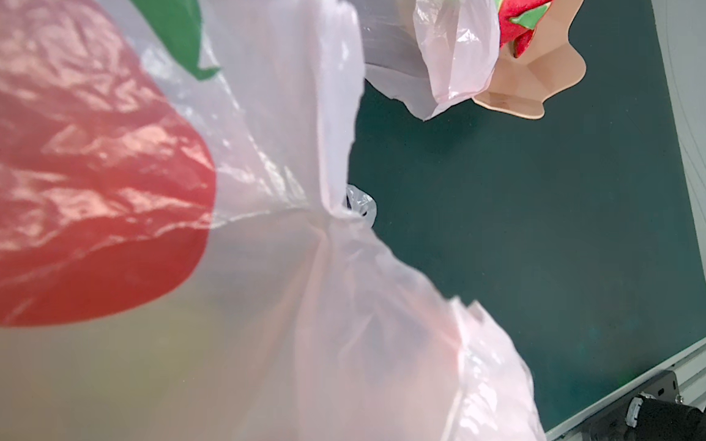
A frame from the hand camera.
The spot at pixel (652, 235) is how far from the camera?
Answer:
Looks like 517mm.
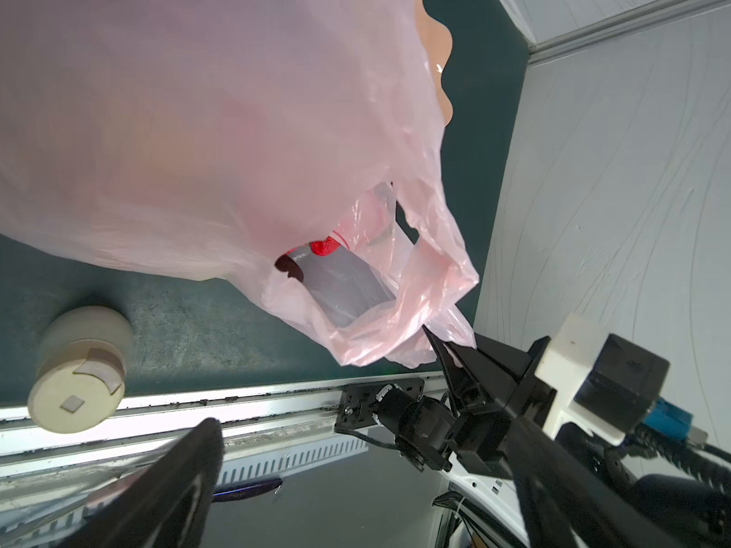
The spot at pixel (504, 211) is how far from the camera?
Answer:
Looks like 719mm.
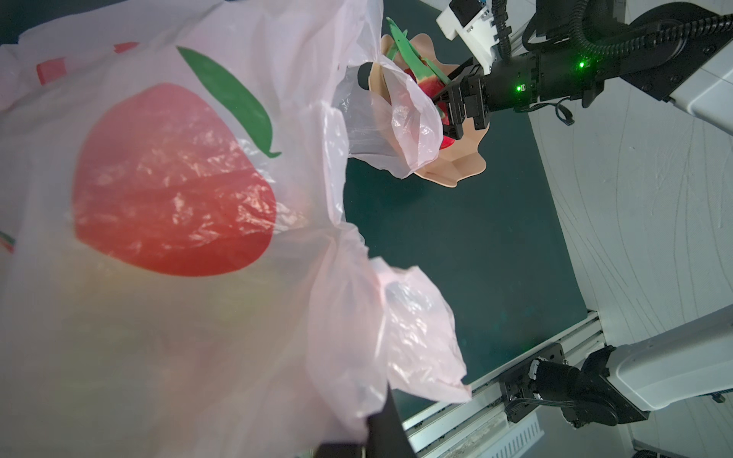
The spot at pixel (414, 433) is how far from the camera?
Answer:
Looks like 344mm.
